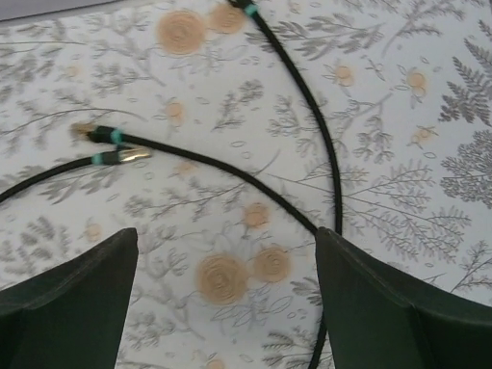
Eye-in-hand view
Query: how much left or right till im lined up with the floral table cover seen at (393, 44)
Give it in cm.
Result: 13.3 cm to the right
Query: Tell me how much farther the gripper must advance to line up with the floral table cover seen at (393, 44). Give it in cm.
Result: 20.4 cm
